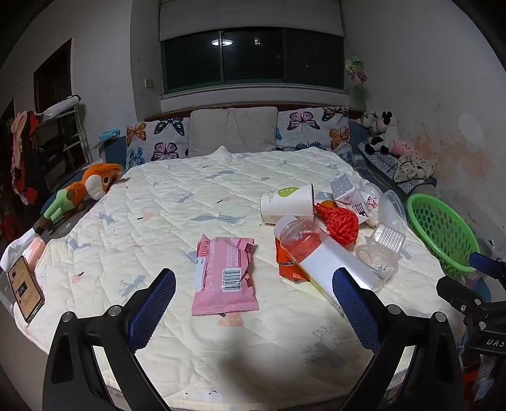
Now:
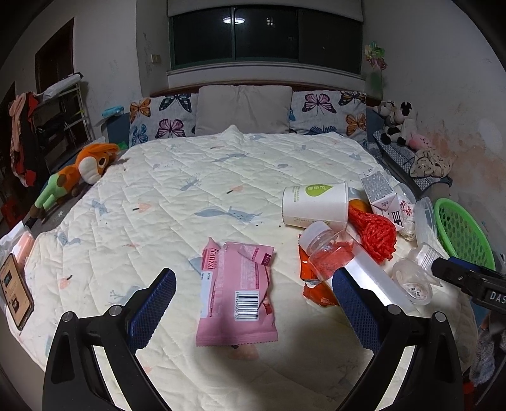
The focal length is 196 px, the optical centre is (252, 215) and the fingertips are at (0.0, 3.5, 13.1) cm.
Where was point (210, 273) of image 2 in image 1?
[203, 259]
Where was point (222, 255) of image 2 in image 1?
[212, 245]
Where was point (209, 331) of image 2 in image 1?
[202, 303]
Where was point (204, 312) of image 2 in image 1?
[198, 288]
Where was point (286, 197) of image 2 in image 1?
[263, 199]
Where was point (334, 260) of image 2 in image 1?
[305, 247]
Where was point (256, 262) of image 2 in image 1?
[239, 249]
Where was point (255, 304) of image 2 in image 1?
[238, 277]
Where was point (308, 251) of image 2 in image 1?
[281, 238]
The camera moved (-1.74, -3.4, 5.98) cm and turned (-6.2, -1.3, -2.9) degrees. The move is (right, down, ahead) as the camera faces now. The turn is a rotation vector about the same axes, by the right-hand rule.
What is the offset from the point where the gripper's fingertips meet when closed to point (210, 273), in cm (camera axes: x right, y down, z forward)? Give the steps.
In image 1: (203, 259)
Lens distortion: small
Corrected for the turn = (203, 259) rotated by (6.2, 1.3, 2.9) degrees = (207, 235)
Shift in y = 235 − 273 = -38 px
Pixels from centre = 235 − 215 = 20 px
Depth = (focal length × move down − pixels from centre × move ahead) ÷ shift = (196 × (-3.4) − 20 × 5.98) ÷ (-38) = (-666.4 − 119.6) ÷ (-38) = -786 ÷ (-38) = 20.7 cm
Right of the camera ≈ -4.6 cm
Down from the camera ≈ 6.5 cm
From the fingertips = (right, down, depth) − fingertips = (-4.6, 6.5, 20.7) − (0.0, 3.5, 13.1) = (-4.6, 3.0, 7.6) cm
Would closing now pinch that exact spot? no
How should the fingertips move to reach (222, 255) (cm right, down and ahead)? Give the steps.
In image 1: (212, 245)
Lens distortion: small
Corrected for the turn = (212, 245) rotated by (6.2, 1.3, 2.9) degrees = (216, 222)
Shift in y = 222 − 255 = -33 px
Pixels from centre = 222 − 215 = 7 px
Depth = (focal length × move down − pixels from centre × move ahead) ÷ shift = (196 × (-3.4) − 7 × 5.98) ÷ (-33) = (-666.4 − 41.86) ÷ (-33) = -708.26 ÷ (-33) = 21.5 cm
Right of the camera ≈ -3.4 cm
Down from the camera ≈ 4.6 cm
From the fingertips = (right, down, depth) − fingertips = (-3.4, 4.6, 21.5) − (0.0, 3.5, 13.1) = (-3.4, 1.1, 8.4) cm
Would closing now pinch that exact spot? no
